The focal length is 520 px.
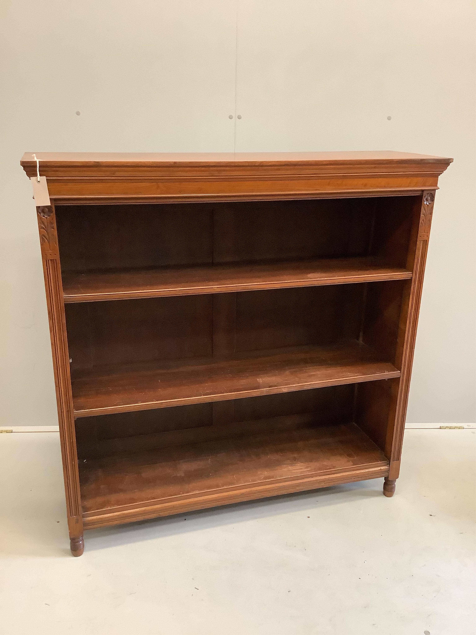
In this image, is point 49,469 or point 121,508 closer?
point 121,508

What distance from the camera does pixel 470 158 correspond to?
2.33 metres

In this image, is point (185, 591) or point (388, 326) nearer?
point (185, 591)

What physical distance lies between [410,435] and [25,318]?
197cm

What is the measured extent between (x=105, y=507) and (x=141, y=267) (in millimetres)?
890

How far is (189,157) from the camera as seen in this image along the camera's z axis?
172 cm

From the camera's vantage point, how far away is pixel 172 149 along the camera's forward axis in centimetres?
215

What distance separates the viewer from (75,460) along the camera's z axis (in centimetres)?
177

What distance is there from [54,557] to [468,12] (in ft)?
8.82

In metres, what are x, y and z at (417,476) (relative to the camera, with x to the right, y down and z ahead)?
(0.81, 0.72, 2.34)

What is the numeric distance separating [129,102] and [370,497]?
1.92 metres

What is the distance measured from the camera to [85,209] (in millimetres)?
1850

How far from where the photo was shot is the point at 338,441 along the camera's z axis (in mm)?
2320

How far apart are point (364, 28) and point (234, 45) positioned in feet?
1.79

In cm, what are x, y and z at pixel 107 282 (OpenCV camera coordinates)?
(-44, -12, 176)

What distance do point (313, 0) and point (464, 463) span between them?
213 centimetres

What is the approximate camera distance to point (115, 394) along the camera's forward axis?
186 cm

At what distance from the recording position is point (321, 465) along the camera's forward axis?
2.15 m

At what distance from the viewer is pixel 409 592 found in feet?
5.71

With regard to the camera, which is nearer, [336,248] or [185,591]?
[185,591]

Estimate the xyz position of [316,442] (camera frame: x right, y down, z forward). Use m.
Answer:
(0.35, 0.56, 2.32)
